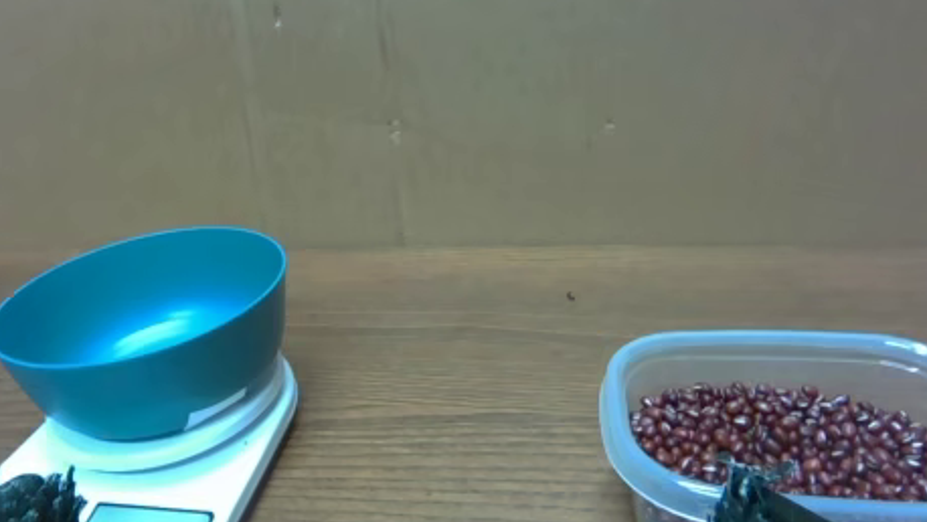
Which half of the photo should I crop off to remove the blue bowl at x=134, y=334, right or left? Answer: left
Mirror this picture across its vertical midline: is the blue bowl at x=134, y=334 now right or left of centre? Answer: right
